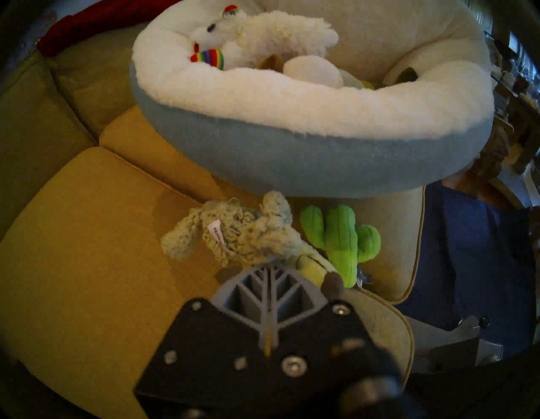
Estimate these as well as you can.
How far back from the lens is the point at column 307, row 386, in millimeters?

about 44 millimeters

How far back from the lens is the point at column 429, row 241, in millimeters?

about 996 millimeters

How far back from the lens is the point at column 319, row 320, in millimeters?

about 68 millimeters

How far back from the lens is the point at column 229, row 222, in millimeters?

about 131 millimeters

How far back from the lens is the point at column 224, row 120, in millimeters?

about 133 millimeters

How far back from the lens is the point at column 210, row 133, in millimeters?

about 141 millimeters

